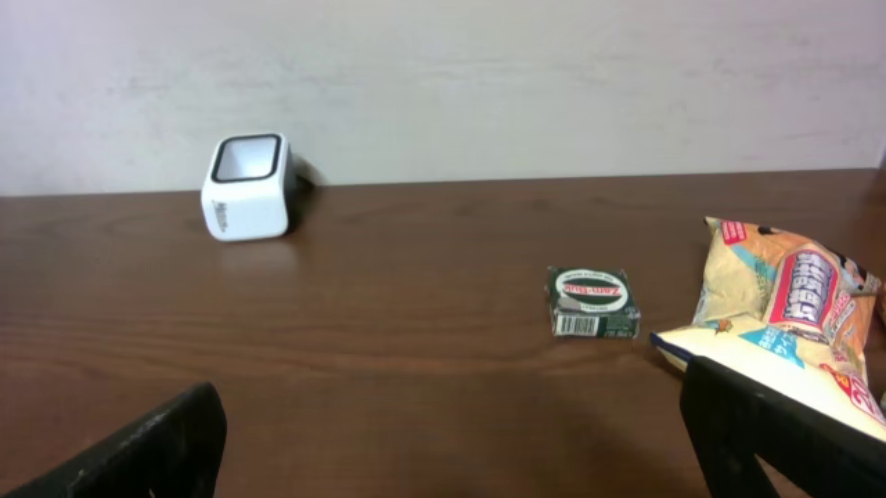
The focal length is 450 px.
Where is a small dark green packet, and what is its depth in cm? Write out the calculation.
Location: (591, 306)
Opposite edges: (548, 301), (634, 304)
Size in the image = sqrt((634 - 548)^2 + (304 - 301)^2) = 86 px
Real size: about 6.4 cm
Distance from the camera = focal length * real size / size in the image = 450 * 6.4 / 86 = 33.5 cm
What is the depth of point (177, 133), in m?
0.578
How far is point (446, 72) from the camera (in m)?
0.528
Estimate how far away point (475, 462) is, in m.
0.264
